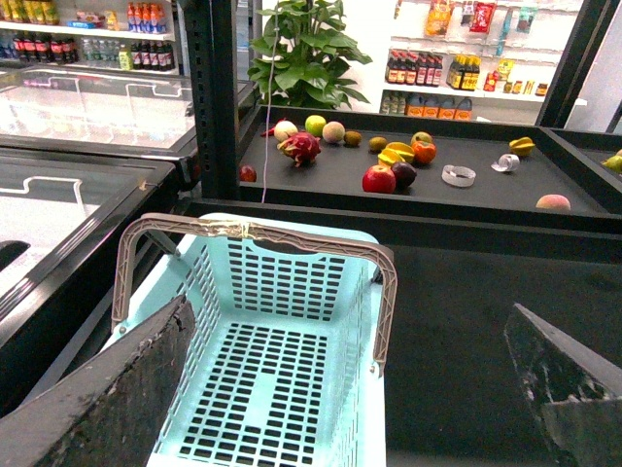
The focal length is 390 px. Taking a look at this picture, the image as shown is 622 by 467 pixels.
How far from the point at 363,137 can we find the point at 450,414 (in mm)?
1217

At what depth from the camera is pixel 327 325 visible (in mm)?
698

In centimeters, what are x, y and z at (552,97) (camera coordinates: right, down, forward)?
(118.2, -68.8, 187.9)

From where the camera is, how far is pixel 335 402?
537 mm

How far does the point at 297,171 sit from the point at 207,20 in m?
0.592

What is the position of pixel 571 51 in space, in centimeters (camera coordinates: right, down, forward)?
(119.8, -86.0, 176.3)

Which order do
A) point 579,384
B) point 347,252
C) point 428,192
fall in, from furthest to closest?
point 428,192 > point 347,252 > point 579,384

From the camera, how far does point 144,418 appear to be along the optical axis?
79 mm

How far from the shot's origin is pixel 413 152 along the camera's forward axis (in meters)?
1.356

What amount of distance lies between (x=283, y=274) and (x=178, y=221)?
0.295 meters

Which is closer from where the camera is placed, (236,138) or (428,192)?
(236,138)

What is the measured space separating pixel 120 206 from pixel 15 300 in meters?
0.258

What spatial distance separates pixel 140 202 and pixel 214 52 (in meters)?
0.334

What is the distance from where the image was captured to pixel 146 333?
0.270 feet

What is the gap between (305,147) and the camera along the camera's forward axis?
125.4 cm

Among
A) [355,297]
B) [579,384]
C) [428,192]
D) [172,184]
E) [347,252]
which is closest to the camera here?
[579,384]

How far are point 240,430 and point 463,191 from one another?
100.9cm

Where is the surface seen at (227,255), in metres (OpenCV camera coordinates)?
(-0.139, 0.028, 0.652)

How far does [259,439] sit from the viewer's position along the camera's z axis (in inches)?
20.37

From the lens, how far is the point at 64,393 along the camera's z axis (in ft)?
0.215

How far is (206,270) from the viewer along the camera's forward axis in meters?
0.623

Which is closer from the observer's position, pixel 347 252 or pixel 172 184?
pixel 347 252

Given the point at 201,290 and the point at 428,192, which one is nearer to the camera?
the point at 201,290
